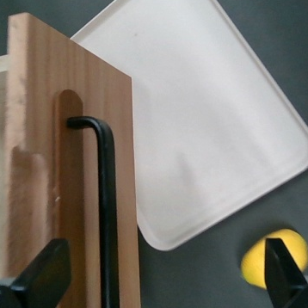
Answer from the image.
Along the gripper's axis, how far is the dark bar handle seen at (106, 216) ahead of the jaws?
0.017 metres from the fingertips.
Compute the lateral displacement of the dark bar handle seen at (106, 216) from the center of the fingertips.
0.031 metres to the left, approximately.
